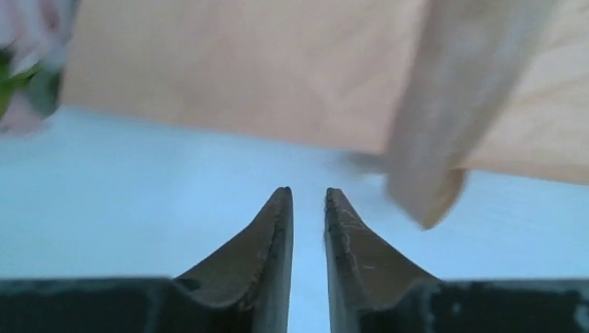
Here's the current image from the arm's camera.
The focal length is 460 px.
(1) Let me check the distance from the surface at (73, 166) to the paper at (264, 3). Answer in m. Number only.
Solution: 0.164
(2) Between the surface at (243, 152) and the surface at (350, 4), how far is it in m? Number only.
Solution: 0.113
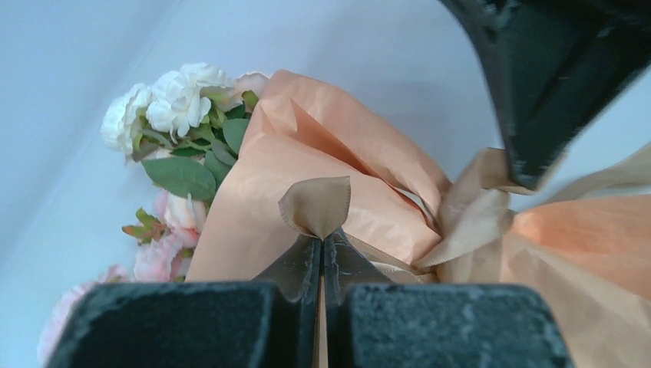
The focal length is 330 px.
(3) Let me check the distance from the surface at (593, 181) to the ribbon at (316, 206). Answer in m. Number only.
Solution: 0.208
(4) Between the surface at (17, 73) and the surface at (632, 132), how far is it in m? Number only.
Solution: 0.641
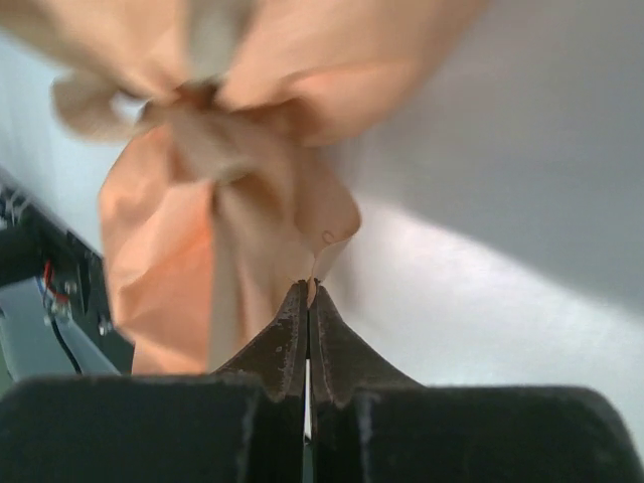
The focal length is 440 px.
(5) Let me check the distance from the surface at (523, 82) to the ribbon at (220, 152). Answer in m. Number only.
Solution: 0.098
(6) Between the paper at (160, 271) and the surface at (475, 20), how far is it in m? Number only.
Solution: 0.140
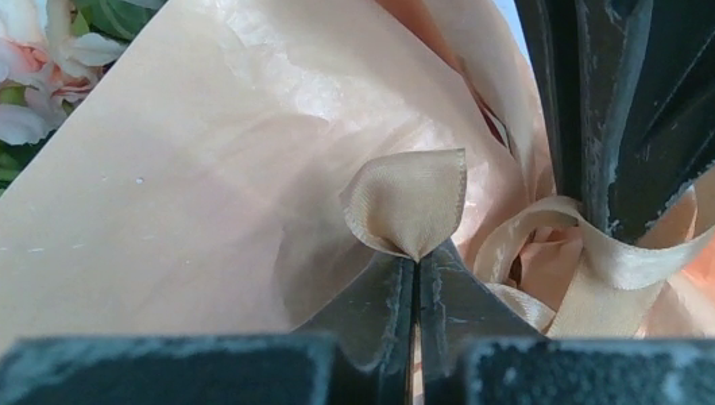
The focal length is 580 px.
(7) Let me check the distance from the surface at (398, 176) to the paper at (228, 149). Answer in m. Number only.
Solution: 0.050
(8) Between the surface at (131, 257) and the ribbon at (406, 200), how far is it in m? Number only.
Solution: 0.078
